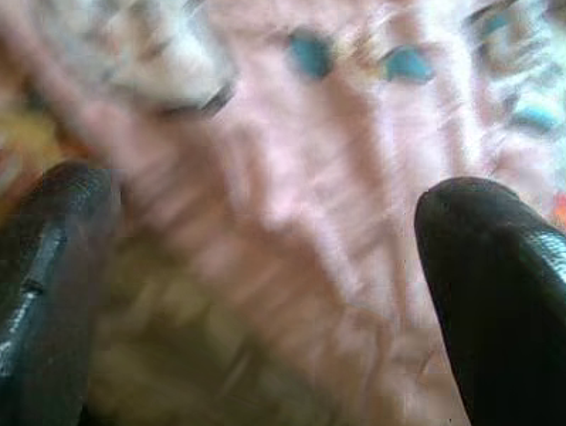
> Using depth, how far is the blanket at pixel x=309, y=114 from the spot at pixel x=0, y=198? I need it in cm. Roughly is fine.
Roughly 24 centimeters.
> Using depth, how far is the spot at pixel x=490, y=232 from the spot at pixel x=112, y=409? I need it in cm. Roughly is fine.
Roughly 50 centimeters.
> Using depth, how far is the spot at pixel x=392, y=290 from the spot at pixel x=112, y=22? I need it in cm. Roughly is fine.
Roughly 28 centimeters.
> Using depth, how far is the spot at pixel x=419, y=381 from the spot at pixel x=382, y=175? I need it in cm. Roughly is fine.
Roughly 15 centimeters.
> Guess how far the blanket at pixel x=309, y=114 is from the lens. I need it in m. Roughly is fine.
The depth is 0.47 meters.
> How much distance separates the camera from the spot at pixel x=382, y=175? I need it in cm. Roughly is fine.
Maybe 44 centimeters.
